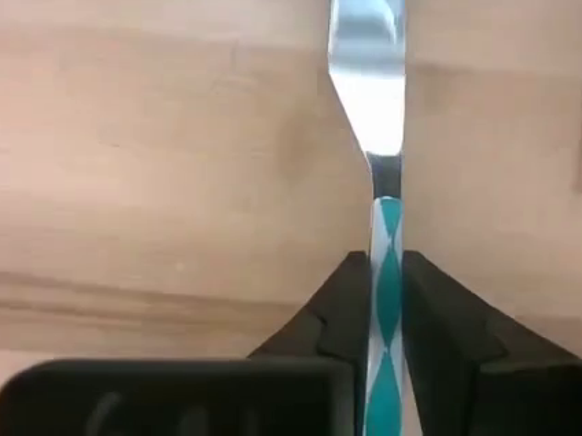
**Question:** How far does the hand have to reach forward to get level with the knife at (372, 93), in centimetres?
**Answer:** The approach-axis offset between the TCP and the knife at (372, 93) is 2.2 cm.

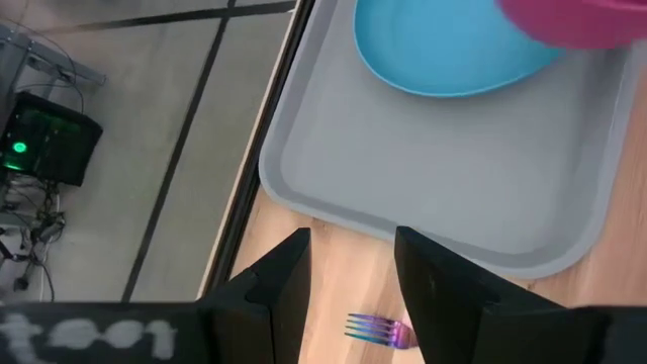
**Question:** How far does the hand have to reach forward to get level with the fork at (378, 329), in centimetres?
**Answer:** The approach-axis offset between the TCP and the fork at (378, 329) is 16.2 cm.

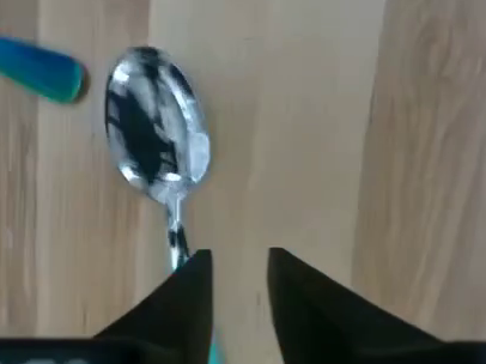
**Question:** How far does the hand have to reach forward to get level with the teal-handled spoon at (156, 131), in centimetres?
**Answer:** The approach-axis offset between the TCP and the teal-handled spoon at (156, 131) is 4.3 cm.

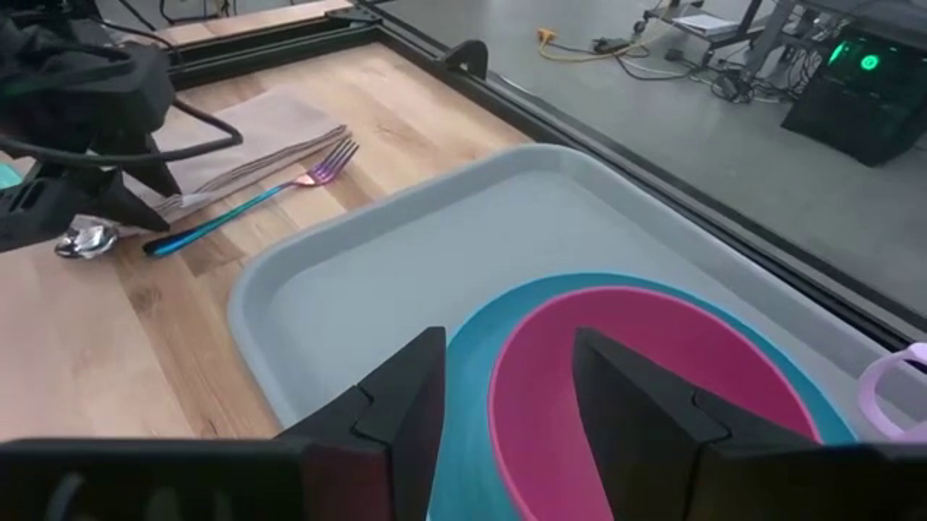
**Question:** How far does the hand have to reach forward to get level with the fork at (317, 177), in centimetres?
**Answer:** The approach-axis offset between the TCP and the fork at (317, 177) is 35.1 cm.

